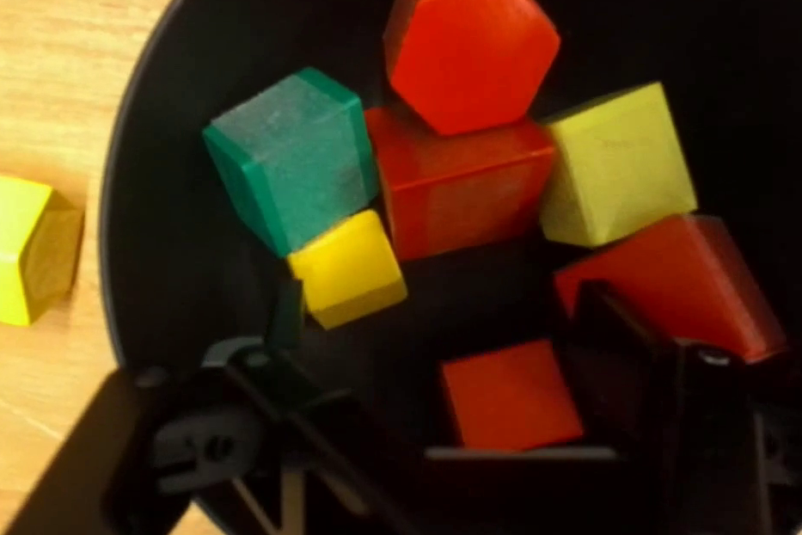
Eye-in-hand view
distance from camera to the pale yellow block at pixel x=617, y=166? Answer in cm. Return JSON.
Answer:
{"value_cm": 15.4}
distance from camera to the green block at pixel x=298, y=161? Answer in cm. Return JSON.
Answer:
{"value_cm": 15.0}
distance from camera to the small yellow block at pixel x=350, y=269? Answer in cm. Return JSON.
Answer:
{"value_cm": 17.3}
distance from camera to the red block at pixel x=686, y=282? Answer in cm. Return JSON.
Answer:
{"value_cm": 14.7}
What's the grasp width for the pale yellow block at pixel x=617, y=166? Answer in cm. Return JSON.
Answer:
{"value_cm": 3.3}
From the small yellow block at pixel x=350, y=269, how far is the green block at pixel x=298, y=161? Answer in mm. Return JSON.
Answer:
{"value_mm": 37}
